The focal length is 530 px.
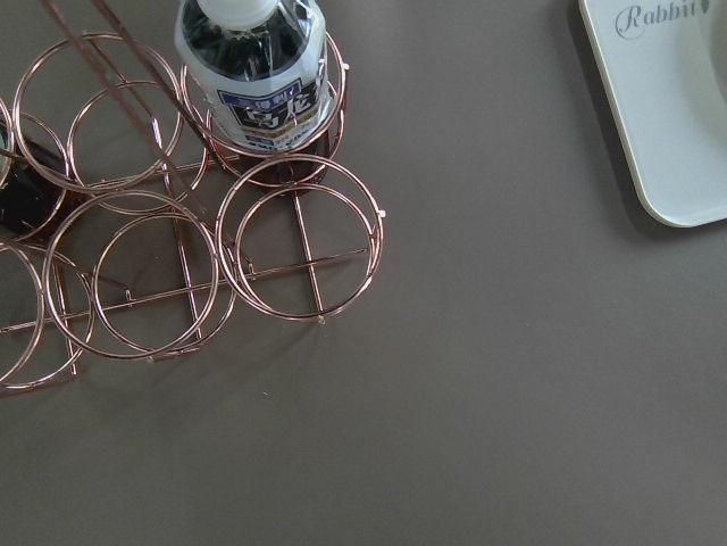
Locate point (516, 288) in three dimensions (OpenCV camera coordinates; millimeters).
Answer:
(114, 9, 395)

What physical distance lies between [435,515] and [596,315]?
0.188 metres

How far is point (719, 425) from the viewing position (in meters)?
0.393

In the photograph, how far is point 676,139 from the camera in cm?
41.4

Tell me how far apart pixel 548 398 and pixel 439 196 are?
17.0cm

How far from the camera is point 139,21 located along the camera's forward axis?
40.0 centimetres

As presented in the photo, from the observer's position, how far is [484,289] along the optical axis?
1.290 ft

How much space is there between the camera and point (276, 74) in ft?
0.701

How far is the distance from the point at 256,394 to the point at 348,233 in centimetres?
13.3

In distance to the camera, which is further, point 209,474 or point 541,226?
point 541,226

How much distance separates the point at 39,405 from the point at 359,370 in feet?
0.731

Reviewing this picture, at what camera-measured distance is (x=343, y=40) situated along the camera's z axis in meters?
0.407

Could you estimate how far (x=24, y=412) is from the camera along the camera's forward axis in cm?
36.2

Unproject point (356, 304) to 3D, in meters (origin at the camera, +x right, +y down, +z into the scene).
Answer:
(-0.006, 0.021, 0.386)

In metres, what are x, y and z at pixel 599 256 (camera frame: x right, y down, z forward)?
(0.179, -0.015, 0.402)

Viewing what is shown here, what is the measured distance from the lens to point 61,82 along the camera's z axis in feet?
1.277

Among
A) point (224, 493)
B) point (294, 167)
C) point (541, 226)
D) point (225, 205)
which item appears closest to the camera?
point (225, 205)

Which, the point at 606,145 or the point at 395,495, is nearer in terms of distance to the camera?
the point at 395,495

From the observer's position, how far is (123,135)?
389 mm

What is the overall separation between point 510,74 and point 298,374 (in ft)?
0.924

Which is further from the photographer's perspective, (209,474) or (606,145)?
(606,145)

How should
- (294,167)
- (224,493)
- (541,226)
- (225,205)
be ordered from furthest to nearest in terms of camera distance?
(541,226), (224,493), (294,167), (225,205)

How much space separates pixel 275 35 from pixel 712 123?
14.85 inches
